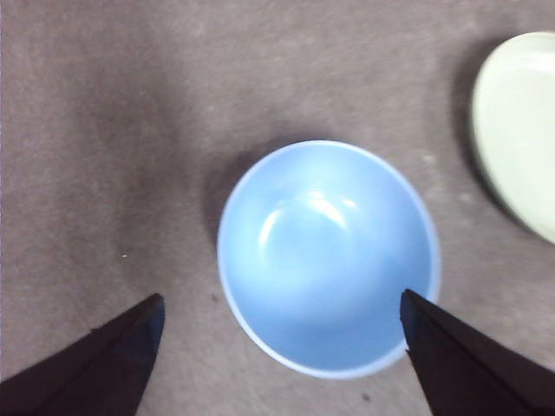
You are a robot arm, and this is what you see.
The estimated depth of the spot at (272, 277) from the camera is 10.4 in.
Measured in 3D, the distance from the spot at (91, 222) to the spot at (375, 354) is 7.6 in.
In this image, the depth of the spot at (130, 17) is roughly 11.3 in.
